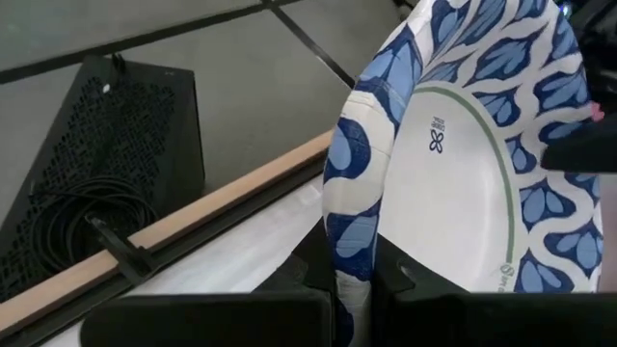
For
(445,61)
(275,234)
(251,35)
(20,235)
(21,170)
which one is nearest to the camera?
(445,61)

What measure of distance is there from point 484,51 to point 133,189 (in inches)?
22.27

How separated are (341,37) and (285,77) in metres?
0.56

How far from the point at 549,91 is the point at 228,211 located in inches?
10.39

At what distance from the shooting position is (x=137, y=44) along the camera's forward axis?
153.8 centimetres

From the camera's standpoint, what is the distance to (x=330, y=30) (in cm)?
196.7

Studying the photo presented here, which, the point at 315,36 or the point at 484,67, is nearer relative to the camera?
the point at 484,67

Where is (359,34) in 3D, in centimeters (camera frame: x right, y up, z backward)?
(31.3, 91.7, -202.1)

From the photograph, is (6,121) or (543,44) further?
(6,121)

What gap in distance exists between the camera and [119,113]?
65.2 cm

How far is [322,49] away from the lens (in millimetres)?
1857

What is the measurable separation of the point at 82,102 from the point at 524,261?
775mm

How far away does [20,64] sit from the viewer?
4.327 feet

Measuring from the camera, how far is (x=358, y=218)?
70 millimetres

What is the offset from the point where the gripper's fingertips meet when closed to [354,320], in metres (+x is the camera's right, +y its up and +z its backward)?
(0.000, -0.014, 0.038)

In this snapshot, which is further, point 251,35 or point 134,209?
point 251,35

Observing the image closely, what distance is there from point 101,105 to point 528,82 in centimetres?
74.4

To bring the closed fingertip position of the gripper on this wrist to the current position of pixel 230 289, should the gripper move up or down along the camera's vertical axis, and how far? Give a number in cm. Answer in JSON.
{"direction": "down", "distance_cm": 8.6}

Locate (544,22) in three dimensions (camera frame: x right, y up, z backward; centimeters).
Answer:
(9.7, 6.3, -12.8)

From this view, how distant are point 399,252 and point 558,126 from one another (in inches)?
5.38

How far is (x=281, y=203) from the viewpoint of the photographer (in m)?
0.34

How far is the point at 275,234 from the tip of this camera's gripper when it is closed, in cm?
22.7

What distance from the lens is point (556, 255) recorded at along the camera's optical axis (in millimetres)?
155

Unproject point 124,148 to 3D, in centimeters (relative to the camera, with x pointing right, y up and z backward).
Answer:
(-36.8, 5.2, -61.4)

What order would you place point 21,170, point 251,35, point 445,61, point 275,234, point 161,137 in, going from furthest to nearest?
point 251,35
point 21,170
point 161,137
point 275,234
point 445,61

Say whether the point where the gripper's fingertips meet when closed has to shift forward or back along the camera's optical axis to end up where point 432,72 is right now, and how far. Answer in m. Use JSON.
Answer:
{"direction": "forward", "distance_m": 0.026}

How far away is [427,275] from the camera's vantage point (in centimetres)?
6.4
